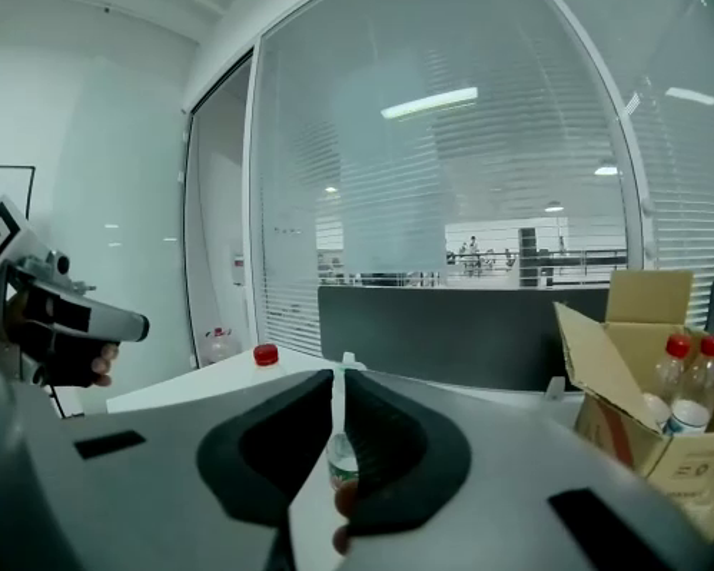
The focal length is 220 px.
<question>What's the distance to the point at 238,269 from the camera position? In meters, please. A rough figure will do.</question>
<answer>1.88 meters</answer>
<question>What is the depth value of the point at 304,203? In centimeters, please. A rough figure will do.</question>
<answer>73 centimeters</answer>
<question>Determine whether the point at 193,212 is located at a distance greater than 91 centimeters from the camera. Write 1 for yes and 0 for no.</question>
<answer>1</answer>
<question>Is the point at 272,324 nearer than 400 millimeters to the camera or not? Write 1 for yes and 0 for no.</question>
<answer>0</answer>
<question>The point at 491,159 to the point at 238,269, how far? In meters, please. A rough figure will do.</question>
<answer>2.07 meters</answer>
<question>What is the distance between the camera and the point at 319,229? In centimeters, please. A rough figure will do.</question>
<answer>71 centimeters</answer>
